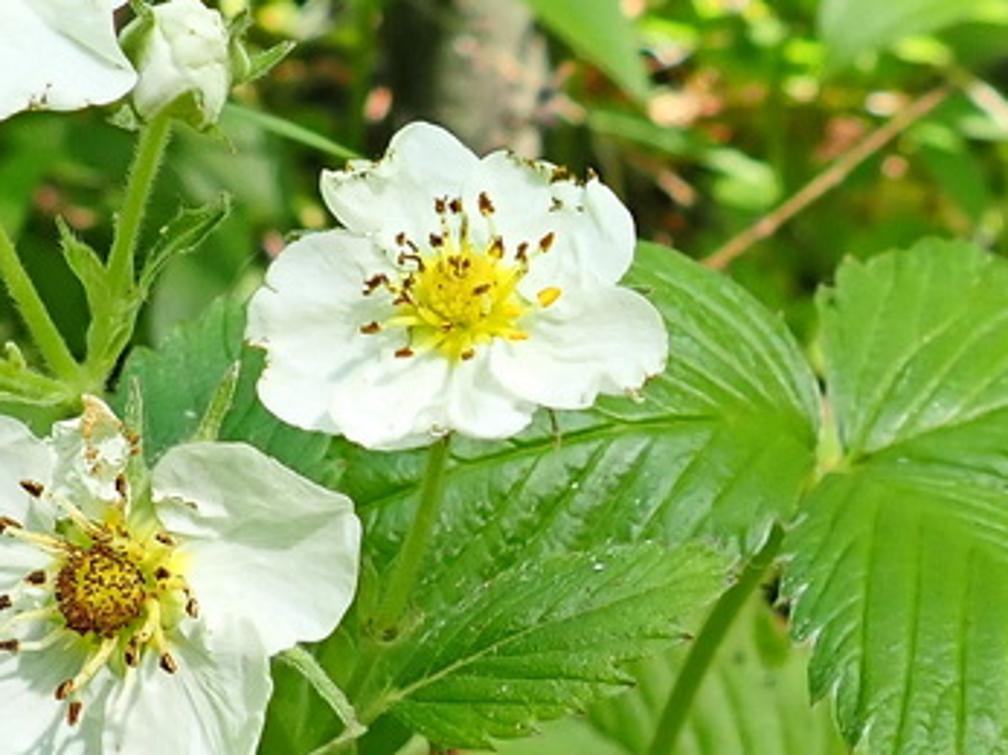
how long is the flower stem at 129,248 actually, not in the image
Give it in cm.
around 1.3 cm

